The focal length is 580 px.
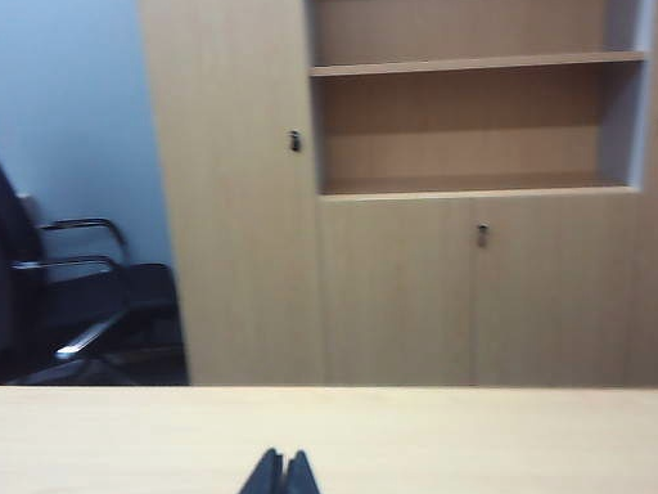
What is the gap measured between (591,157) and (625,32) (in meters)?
0.499

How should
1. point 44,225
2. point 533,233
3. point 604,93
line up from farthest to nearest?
point 44,225
point 604,93
point 533,233

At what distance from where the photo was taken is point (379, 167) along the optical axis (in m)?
2.311

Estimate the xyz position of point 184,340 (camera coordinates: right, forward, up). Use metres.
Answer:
(-0.538, 2.192, -0.347)

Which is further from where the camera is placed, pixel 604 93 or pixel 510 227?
pixel 604 93

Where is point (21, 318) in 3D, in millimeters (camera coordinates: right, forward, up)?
(-1039, 2010, -241)

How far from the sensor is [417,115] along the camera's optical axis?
224.0 centimetres

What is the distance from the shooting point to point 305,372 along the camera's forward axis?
2097 mm

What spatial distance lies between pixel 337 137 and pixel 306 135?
0.452 m

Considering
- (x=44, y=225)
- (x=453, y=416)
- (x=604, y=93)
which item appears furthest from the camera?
(x=44, y=225)

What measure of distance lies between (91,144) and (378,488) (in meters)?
2.224

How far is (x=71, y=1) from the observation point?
229.0cm

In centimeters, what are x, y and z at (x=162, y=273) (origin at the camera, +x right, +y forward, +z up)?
(-68.1, 241.1, -10.8)

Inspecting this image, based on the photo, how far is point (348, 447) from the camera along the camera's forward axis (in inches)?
25.75

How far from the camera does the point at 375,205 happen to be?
189.8cm

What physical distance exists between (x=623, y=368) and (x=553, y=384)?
23.6 centimetres

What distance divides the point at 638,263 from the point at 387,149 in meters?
0.974

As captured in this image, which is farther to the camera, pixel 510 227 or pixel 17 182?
pixel 17 182

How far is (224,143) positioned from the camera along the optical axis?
6.206 feet

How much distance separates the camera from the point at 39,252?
7.061 ft

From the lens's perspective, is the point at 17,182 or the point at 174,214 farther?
the point at 17,182

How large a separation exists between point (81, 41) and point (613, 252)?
210.8cm

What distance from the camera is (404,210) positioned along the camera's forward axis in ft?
6.209
